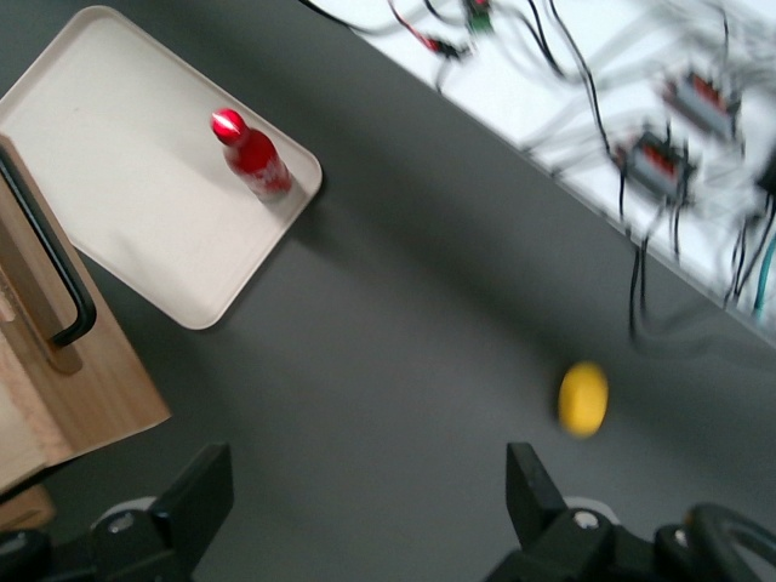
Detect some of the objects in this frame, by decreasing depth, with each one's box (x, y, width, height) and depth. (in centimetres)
- white tray: [0, 6, 323, 323]; 59.8 cm
- yellow oval object: [558, 361, 51, 77]; 56.2 cm
- red bottle: [211, 109, 81, 92]; 46.4 cm
- wooden box: [0, 136, 170, 357]; 28.2 cm

